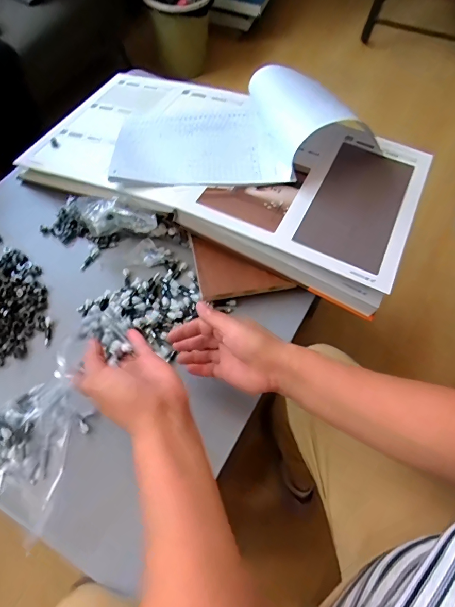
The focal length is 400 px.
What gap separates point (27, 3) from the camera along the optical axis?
3.619 ft

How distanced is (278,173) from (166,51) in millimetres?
1115

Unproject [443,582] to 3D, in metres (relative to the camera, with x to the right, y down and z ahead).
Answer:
(0.132, 0.171, 0.246)

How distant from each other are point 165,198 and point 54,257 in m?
0.209

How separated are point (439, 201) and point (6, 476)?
1.329m

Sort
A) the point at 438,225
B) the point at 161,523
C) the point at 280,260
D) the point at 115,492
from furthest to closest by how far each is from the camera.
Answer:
the point at 438,225 → the point at 280,260 → the point at 115,492 → the point at 161,523

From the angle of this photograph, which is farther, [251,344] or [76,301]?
[76,301]

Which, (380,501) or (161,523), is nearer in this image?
(161,523)

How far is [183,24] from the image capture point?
53.30 inches

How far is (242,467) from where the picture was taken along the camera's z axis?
0.929 m

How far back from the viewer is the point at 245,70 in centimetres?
162.4

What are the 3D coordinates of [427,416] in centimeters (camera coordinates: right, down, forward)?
(19.0, 10.7, 38.0)

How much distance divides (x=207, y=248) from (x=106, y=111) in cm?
35.8

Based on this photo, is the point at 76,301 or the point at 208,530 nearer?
the point at 208,530

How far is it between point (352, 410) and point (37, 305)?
47.0 cm

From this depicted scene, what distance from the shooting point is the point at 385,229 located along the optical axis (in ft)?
2.442

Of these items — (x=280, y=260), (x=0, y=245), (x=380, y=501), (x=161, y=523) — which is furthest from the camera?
(x=0, y=245)

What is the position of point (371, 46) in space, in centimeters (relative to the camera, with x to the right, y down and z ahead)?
(57.8, -103.2, 161.0)

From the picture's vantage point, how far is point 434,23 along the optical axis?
195.1 centimetres

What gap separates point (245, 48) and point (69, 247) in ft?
4.268

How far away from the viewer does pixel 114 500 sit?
0.505 metres

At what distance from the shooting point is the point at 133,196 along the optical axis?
618 millimetres

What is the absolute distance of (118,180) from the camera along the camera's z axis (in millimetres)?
618
